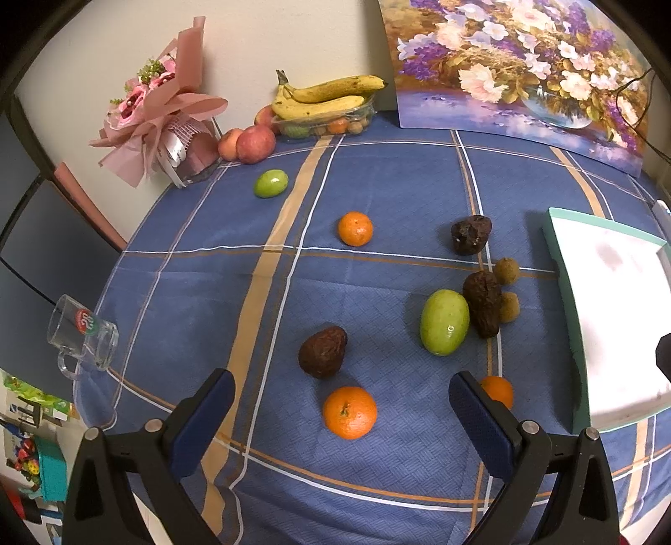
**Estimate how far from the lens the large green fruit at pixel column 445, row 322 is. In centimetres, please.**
17.1

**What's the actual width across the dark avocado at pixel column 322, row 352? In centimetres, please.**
3.4

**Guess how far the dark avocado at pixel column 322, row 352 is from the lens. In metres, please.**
0.186

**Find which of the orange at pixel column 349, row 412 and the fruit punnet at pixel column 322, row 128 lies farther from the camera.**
fruit punnet

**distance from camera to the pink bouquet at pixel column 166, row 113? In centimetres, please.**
25.5

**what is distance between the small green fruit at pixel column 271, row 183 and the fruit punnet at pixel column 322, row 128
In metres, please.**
0.179

